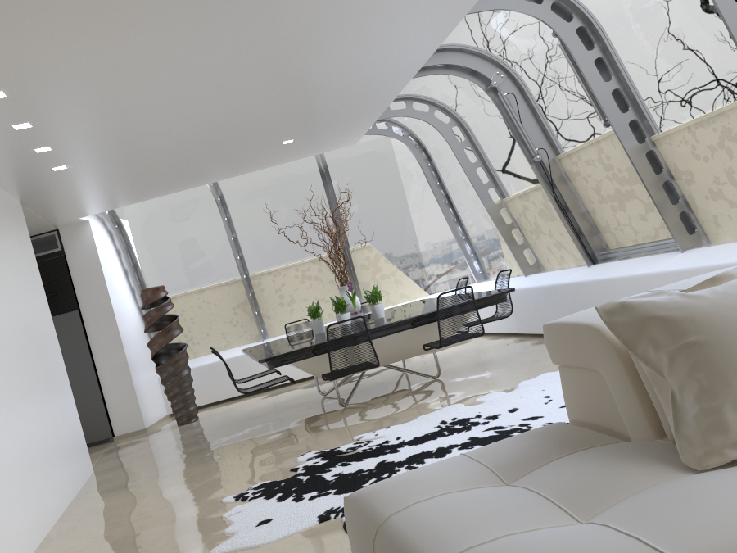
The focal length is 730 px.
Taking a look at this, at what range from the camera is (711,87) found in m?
5.32

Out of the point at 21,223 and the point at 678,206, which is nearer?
the point at 678,206

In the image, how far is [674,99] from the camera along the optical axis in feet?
18.7

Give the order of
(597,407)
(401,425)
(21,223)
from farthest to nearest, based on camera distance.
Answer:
1. (21,223)
2. (401,425)
3. (597,407)

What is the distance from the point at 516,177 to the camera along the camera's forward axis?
8.61 m

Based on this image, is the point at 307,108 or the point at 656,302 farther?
the point at 307,108

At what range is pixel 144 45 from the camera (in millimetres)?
4451

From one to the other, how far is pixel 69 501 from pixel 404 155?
254 inches

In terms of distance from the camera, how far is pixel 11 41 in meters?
3.94

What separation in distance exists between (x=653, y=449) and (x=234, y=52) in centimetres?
391

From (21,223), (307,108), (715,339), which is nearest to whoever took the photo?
(715,339)

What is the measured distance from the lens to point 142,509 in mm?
5268

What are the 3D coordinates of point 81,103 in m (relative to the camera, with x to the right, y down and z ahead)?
(-2.02, -1.22, 5.17)

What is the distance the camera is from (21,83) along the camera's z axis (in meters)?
4.55

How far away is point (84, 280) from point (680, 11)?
772cm

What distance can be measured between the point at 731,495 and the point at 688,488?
114mm

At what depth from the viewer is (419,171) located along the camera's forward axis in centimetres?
1062

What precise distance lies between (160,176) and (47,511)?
3.95 m

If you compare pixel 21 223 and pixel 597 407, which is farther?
pixel 21 223

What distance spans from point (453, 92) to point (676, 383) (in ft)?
22.9

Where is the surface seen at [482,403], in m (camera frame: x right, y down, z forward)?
(0.90, 1.00, 5.71)

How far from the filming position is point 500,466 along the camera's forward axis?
235 cm

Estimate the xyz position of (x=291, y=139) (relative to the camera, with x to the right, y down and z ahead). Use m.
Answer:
(-0.85, -1.50, 8.04)
